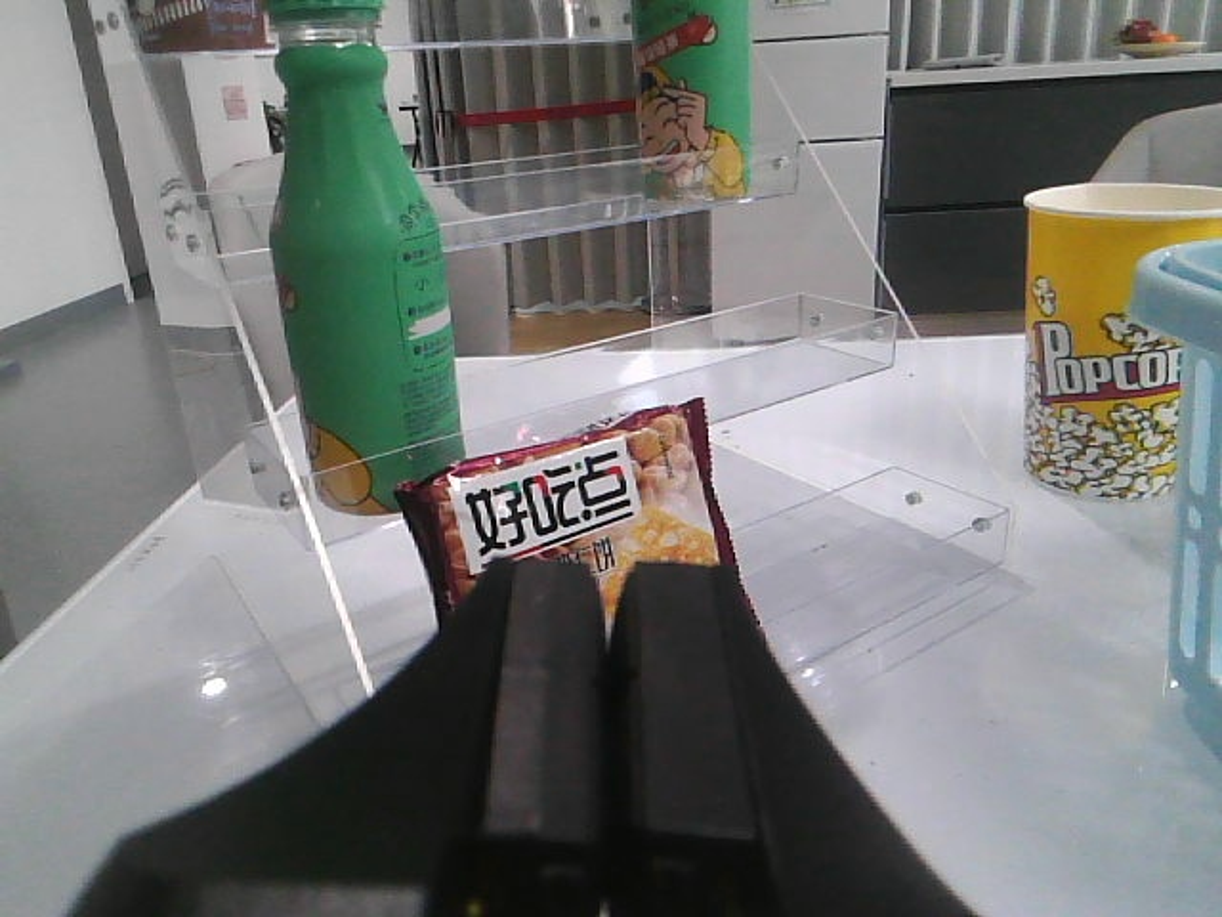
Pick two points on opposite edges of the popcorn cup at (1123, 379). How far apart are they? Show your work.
Real size: about 19.8 cm
Opposite edges: (1123, 184), (1123, 499)
Size in pixels = 499 - 184 = 315 px
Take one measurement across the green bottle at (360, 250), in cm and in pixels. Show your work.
Real size: about 6.4 cm
Opposite edges: (276, 265), (439, 238)
Size in pixels = sqrt((439 - 276)^2 + (265 - 238)^2) = 165 px
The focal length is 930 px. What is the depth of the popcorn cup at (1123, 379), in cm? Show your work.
Distance = focal length * real size / size in pixels = 930 * 19.8 / 315 = 58.5 cm
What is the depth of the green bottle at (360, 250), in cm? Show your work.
Distance = focal length * real size / size in pixels = 930 * 6.4 / 165 = 36.1 cm
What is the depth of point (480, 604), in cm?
10.3
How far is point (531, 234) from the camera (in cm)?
47.9
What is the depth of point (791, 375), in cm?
50.3
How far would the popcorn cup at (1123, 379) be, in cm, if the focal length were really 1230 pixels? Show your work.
Distance = focal length * real size / size in pixels = 1230 * 19.8 / 315 = 77.3 cm
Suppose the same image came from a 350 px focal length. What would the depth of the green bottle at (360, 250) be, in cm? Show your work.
Distance = focal length * real size / size in pixels = 350 * 6.4 / 165 = 13.6 cm
